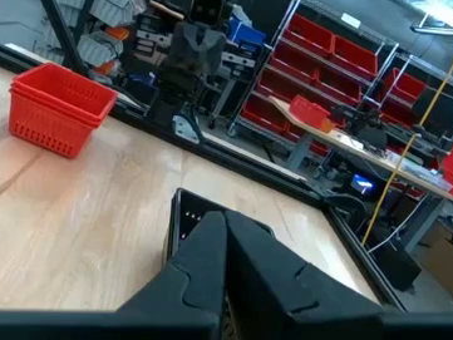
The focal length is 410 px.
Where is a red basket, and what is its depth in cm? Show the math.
Location: (62, 104)
Edge pixels: (11, 88), (95, 127)
Apparent span = √((95 − 11)² + (127 − 88)²) = 93 px
Real span ≈ 10.4 cm
Distance = focal length × real span / apparent span = 410 × 10.4 / 93 = 45.8 cm
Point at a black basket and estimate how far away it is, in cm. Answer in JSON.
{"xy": [193, 206], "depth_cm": 41.8}
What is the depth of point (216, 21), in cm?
58.0
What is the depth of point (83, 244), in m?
0.378
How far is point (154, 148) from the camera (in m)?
0.684
